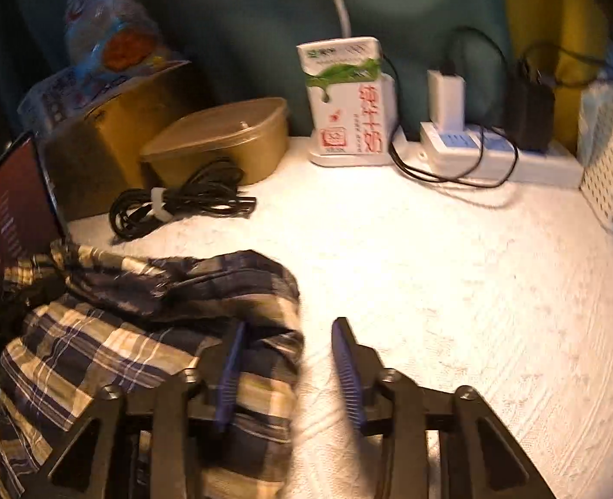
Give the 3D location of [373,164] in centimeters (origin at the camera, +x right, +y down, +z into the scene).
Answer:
(6.2, -7.8, 22.9)

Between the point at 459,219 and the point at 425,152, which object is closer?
the point at 459,219

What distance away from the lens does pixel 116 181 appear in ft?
0.776

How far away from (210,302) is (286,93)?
252mm

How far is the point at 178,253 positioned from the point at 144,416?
6.10 inches

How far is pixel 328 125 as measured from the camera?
8.47 inches

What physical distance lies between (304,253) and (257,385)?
0.317 feet

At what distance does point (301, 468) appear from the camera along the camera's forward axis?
86 millimetres

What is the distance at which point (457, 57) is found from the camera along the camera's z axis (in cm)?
16.4

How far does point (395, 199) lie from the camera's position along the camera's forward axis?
19.3 cm

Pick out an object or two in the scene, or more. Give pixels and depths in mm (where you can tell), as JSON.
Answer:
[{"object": "lidded tub", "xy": [222, 139], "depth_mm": 208}, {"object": "pants", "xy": [161, 330]}, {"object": "power strip", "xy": [497, 157], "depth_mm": 174}, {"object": "coiled black cable", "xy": [174, 203]}, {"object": "white basket", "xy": [611, 165]}, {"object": "milk carton", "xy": [347, 104], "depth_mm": 197}]

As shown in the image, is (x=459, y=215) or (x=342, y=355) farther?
(x=459, y=215)

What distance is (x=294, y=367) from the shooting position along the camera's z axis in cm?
10.6

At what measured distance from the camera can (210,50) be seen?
243 mm

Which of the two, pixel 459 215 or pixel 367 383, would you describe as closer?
pixel 367 383

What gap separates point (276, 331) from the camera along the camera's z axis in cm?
10.9

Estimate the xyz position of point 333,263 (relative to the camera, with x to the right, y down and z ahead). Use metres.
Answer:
(0.016, 0.009, 0.162)

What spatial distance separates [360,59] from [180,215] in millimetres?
211
